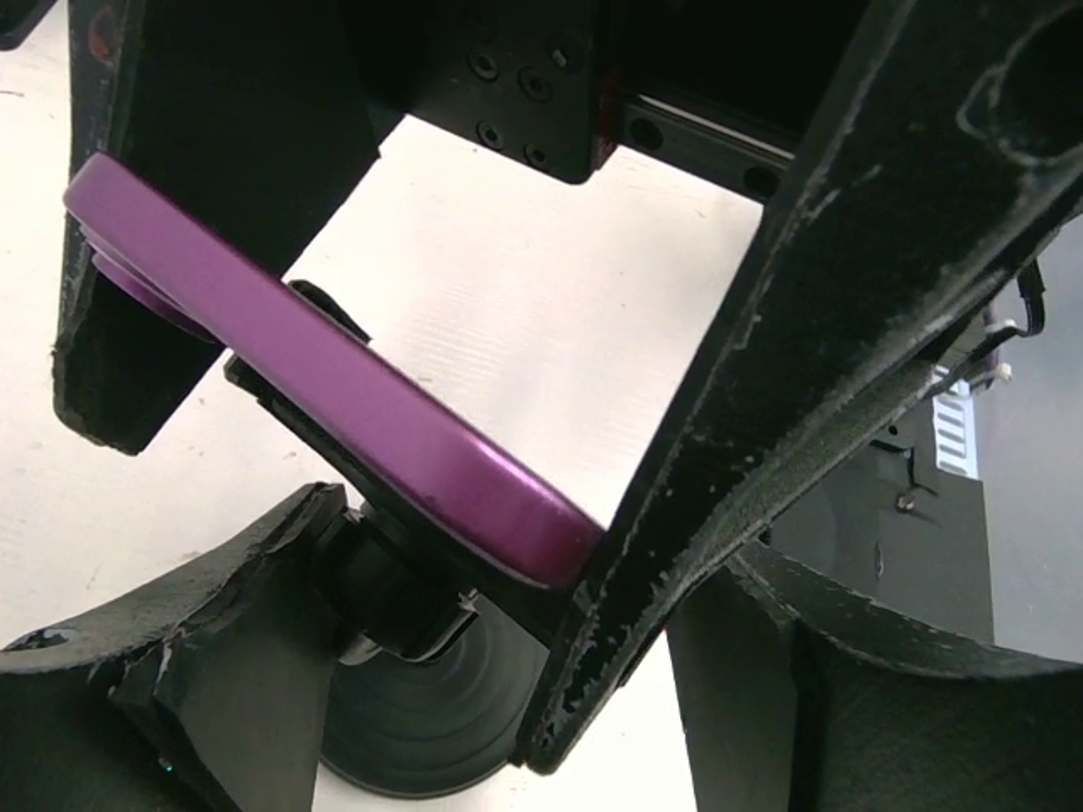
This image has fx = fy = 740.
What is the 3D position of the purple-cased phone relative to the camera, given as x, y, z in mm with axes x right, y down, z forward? (-35, -16, 73)
